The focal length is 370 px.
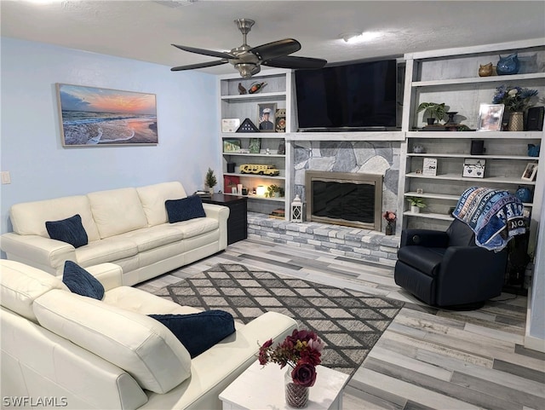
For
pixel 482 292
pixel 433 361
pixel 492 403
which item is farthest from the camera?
pixel 482 292

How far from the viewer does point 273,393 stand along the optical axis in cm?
152

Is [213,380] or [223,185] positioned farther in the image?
[223,185]

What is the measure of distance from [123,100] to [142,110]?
0.31 meters

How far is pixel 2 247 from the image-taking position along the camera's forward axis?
3.67 meters

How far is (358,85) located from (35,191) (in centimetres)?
399

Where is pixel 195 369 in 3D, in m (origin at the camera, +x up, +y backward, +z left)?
(-0.73, -1.62, 0.34)

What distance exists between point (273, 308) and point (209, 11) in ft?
8.51

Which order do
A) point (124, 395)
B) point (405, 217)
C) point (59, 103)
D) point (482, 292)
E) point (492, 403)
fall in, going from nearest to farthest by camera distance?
point (124, 395)
point (492, 403)
point (482, 292)
point (59, 103)
point (405, 217)

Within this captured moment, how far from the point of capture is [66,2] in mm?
2611

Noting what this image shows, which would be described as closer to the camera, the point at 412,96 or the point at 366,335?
the point at 366,335

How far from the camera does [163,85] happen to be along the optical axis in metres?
5.15

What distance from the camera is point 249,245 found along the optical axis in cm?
543

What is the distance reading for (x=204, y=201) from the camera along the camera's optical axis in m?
5.42

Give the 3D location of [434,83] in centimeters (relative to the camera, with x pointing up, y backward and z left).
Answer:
(139, -422, -187)

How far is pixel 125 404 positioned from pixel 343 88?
4.43 metres

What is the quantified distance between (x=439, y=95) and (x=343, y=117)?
1193 mm

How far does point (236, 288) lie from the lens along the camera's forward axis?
12.8 ft

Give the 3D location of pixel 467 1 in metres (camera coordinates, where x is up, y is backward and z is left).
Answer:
(1.44, -2.60, -1.39)

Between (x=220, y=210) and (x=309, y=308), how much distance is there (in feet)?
6.60

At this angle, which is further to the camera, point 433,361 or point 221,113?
point 221,113

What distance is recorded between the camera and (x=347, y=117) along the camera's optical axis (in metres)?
4.93

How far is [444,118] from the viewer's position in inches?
174
